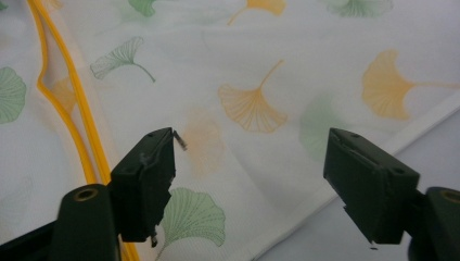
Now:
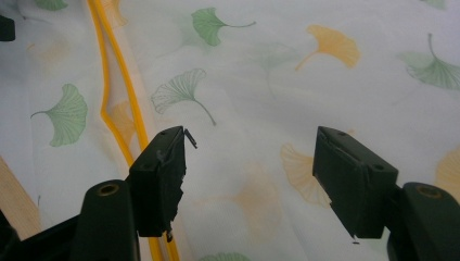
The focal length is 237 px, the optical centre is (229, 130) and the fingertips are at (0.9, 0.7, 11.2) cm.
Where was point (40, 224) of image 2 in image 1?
out of view
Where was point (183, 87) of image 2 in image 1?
[122, 55]
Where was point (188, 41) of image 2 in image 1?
[125, 16]
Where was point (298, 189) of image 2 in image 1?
[238, 121]
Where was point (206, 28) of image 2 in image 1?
[141, 2]
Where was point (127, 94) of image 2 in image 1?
[68, 70]
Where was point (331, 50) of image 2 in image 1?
[259, 4]
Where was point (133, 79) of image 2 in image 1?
[74, 57]
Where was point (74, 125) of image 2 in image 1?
[12, 105]
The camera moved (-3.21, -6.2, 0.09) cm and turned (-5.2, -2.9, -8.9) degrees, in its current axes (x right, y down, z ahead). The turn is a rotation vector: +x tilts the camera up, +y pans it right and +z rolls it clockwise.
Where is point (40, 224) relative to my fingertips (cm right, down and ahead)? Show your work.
Match in image 1: out of view, so can't triangulate
Depth ≈ 17.2 cm
Right of the camera ≈ -13.9 cm
Down from the camera ≈ 6.9 cm
Offset = (right, down, depth) - fingertips = (-13.9, 6.9, 17.2) - (0.9, 0.7, 11.2) = (-14.8, 6.2, 6.0) cm
Between the fingers? no
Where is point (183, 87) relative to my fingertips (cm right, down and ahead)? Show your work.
Match in image 1: (122, 55)
Lens distortion: small
Corrected for the turn = (122, 55) rotated by (5.2, 2.9, 8.9) degrees = (147, 17)
Disparity in y = 17 - 87 = -70 px
Pixels from centre = 17 - 130 = -113 px
Depth = (focal length × move down - pixels from centre × move ahead) / disparity = (237 × (-6.2) - (-113) × 0.09) / (-70) = (-1469.4 - (-10.17)) / (-70) = -1459.23 / (-70) = 20.8 cm
Right of the camera = (x - centre x) × depth / focal length = (183 - 229) × 20.8 / 237 = -4.0 cm
Down from the camera = (y - centre y) × depth / focal length = (87 - 130) × 20.8 / 237 = -3.8 cm
Offset = (right, down, depth) - fingertips = (-4.0, -3.8, 20.8) - (0.9, 0.7, 11.2) = (-4.9, -4.5, 9.6) cm
Between the fingers? no
